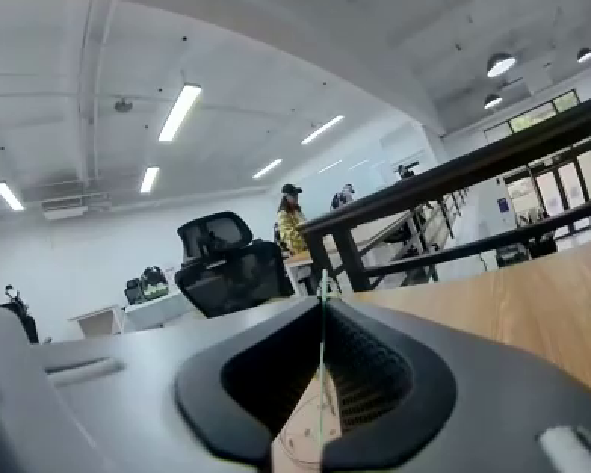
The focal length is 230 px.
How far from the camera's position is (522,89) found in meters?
2.947

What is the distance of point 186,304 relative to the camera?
2.776m

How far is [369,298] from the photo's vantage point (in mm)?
597

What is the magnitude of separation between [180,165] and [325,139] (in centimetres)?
386.9

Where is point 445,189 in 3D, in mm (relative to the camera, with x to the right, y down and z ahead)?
(387, -111, 506)

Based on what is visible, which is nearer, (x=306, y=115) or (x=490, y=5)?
(x=490, y=5)

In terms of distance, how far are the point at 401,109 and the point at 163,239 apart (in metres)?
5.999

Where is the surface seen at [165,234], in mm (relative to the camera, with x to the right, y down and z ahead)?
(-3324, 49, 5620)

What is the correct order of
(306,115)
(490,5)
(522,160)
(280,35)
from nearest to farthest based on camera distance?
(522,160), (280,35), (490,5), (306,115)

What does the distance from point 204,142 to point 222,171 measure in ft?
4.116

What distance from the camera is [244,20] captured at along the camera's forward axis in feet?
2.974

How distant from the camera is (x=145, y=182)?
13.937 ft

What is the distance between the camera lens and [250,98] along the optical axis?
392.7cm

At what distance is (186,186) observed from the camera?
570.9cm

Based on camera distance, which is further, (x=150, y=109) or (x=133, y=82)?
(x=150, y=109)

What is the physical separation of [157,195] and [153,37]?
421.3cm

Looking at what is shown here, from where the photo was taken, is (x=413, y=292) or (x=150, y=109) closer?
(x=413, y=292)

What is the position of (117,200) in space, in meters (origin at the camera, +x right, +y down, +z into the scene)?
(-4.437, -0.708, 4.994)

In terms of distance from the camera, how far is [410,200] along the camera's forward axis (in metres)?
0.580

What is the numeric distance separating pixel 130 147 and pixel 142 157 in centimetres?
56.2

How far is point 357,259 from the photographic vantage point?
0.815 meters

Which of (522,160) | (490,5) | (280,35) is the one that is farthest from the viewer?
(490,5)

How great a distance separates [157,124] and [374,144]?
4634 millimetres
